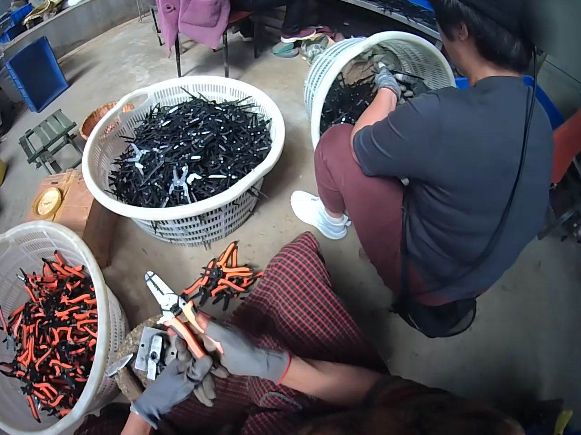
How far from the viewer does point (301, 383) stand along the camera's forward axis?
13.95 inches

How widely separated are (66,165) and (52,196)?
0.496 meters

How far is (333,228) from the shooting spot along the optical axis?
3.262 feet

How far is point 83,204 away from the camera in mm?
751

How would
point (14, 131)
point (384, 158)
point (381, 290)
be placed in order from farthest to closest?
1. point (14, 131)
2. point (381, 290)
3. point (384, 158)

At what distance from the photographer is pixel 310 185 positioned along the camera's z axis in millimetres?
1089

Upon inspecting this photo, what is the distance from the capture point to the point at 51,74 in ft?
4.355

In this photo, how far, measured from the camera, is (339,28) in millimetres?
2201

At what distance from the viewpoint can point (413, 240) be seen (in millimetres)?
562

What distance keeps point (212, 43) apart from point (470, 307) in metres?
1.611

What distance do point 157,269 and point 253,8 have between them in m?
1.465

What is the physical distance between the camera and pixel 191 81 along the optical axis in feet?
3.259

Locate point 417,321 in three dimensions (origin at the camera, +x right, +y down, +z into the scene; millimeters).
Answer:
(335, 259, 636)

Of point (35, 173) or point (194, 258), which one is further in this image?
point (35, 173)

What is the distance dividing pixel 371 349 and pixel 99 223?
93.6 cm

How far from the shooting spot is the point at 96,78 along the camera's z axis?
1.589m

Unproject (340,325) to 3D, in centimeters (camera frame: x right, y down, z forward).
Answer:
(9.8, 20.0, 49.5)

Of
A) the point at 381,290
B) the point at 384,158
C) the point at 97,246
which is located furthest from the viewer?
the point at 381,290

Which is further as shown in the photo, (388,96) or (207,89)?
(207,89)

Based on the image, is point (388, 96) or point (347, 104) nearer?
point (388, 96)

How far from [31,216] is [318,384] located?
105.5 cm

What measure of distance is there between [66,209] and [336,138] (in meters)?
0.888

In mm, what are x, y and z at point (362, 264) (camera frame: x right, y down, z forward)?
(262, 166, 980)
